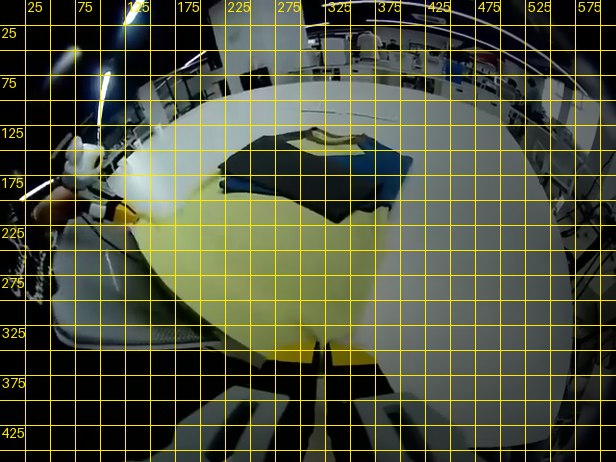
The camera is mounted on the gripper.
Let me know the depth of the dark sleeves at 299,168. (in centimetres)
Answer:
~31.2cm
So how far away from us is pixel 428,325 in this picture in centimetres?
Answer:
~16.0cm
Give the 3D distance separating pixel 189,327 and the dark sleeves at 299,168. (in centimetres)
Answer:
~27.5cm
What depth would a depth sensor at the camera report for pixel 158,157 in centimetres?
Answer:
~59.0cm
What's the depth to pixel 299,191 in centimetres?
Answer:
~27.7cm
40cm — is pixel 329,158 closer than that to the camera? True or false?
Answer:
True
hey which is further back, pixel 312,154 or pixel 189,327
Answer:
Pixel 312,154
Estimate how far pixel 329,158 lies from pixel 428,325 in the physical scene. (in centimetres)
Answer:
~29.1cm
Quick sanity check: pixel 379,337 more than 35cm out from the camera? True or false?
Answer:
False
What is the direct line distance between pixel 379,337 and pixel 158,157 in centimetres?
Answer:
~95.4cm
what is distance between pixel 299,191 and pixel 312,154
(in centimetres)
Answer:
~11.0cm
